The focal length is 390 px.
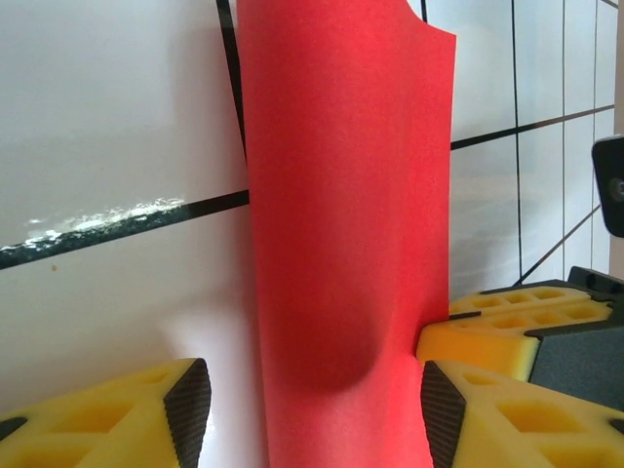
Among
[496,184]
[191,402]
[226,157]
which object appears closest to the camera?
[191,402]

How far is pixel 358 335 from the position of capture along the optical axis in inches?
3.98

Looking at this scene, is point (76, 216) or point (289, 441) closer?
point (76, 216)

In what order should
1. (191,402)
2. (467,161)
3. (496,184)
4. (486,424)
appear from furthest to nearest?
(496,184) > (467,161) > (191,402) > (486,424)

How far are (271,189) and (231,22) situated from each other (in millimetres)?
48

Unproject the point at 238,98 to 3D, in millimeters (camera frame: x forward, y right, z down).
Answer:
(104, -19, -37)

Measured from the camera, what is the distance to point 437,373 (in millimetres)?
84

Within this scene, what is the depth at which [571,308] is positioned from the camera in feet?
0.448

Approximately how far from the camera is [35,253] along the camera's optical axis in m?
0.075

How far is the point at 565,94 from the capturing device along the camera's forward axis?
0.302 metres

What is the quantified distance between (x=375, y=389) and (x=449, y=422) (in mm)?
36

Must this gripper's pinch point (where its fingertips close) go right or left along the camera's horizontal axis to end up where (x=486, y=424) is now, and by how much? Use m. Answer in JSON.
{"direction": "right", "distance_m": 0.027}

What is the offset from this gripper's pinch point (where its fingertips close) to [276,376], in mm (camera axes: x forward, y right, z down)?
(10, -10, 4)

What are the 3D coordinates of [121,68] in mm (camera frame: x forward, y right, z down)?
(83, -41, -37)

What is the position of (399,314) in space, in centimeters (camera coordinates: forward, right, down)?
(13.3, 3.1, 2.7)

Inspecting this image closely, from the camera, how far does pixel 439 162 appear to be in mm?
136

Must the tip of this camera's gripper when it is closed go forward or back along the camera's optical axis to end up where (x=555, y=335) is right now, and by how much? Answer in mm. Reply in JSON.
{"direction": "forward", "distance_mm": 23}

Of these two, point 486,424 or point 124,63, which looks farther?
point 124,63

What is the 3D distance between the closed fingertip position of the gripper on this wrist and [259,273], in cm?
2.9

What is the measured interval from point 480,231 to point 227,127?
0.161 metres

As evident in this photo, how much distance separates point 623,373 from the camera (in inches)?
4.61

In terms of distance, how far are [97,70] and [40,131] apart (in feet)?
0.057

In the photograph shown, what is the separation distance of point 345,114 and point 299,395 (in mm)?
72

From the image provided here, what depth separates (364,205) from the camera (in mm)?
94

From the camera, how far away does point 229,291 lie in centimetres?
10.6
